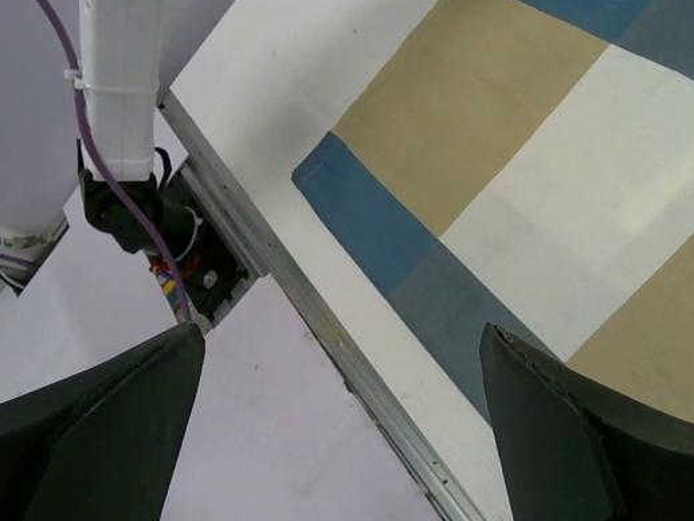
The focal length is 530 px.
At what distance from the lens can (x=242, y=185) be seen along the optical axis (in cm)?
59.2

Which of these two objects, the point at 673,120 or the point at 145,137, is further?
the point at 145,137

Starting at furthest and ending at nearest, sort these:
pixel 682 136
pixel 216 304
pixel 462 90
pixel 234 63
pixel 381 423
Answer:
pixel 234 63 → pixel 216 304 → pixel 462 90 → pixel 381 423 → pixel 682 136

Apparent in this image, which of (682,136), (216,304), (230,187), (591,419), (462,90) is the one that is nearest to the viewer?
(591,419)

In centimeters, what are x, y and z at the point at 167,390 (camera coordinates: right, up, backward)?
(-4.2, -3.0, -12.2)

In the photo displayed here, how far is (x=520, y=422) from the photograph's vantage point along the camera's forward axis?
113 millimetres

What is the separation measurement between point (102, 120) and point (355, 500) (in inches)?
14.45

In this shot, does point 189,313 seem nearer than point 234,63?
Yes

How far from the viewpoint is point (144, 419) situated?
11.0 cm

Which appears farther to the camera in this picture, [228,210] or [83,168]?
[228,210]

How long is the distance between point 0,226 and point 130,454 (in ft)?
2.775

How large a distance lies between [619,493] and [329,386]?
38.0cm

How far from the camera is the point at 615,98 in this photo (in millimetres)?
371

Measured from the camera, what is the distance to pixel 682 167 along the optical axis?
1.090ft

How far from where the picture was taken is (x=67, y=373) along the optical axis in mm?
674

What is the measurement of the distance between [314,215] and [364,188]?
0.195ft

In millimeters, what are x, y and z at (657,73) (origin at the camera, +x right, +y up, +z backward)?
(215, 130, -357)

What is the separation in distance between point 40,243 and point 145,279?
279 millimetres

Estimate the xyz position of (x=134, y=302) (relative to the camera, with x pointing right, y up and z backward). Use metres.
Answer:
(-0.256, -0.051, -0.642)

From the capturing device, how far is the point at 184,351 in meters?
0.133

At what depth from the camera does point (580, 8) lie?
414 millimetres

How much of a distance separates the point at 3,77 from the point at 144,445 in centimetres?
75.7

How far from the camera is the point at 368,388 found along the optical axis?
421mm
